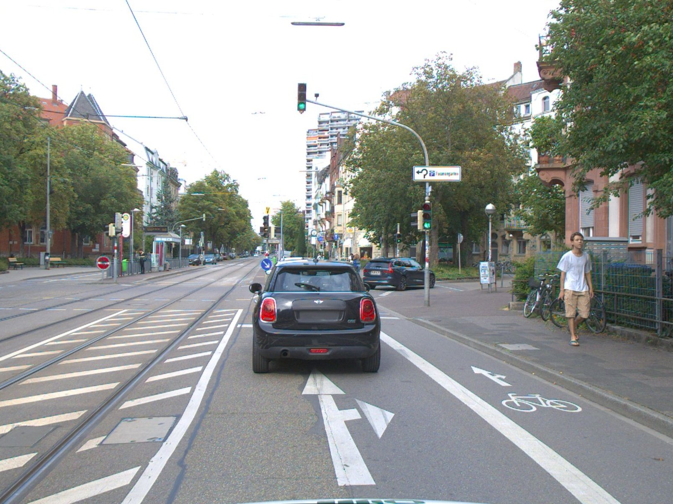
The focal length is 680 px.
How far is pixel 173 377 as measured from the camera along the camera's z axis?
8.72 meters

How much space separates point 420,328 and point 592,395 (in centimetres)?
749

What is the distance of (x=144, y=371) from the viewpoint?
9314 millimetres

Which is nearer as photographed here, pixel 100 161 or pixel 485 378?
pixel 485 378

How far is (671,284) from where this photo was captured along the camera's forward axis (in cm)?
1140

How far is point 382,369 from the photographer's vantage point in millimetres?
8612

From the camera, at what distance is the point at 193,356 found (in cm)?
1042

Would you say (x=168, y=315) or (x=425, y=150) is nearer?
(x=168, y=315)

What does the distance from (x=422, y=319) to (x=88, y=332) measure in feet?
25.1

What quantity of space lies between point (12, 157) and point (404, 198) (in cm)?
3245

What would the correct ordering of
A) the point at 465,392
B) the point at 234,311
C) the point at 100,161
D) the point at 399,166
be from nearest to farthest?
the point at 465,392
the point at 234,311
the point at 399,166
the point at 100,161

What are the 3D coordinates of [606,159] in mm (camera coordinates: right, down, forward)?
(3525, -1151, 8873)

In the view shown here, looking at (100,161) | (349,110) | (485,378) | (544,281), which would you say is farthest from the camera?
(100,161)

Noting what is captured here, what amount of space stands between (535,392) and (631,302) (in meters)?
5.29

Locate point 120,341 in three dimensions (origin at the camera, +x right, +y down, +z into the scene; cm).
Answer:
(-390, 154, 1224)

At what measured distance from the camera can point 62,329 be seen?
14.1 meters

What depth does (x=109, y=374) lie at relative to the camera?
8.94 metres

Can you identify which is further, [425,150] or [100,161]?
[100,161]

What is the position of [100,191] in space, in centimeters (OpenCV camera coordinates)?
(-2421, -592, 6958)

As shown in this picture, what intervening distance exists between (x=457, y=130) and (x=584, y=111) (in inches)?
1372

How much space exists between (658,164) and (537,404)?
10.8 ft

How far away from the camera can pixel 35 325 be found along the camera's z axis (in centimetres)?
1476

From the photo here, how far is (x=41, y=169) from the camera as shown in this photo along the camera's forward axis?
57.7 metres
